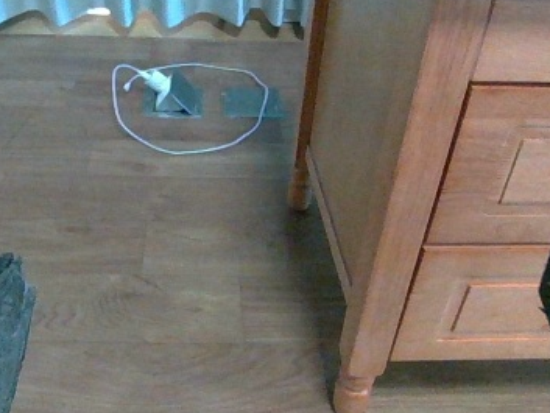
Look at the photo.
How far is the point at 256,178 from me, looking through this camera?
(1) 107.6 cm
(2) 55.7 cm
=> 1
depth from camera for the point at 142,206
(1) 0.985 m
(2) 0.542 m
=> 1
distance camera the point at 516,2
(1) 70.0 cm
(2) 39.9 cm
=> 2
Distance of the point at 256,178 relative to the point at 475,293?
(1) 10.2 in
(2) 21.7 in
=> 2
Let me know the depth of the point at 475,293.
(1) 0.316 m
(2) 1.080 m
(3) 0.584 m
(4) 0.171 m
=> 3
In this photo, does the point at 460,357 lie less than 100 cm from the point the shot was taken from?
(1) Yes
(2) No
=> 1
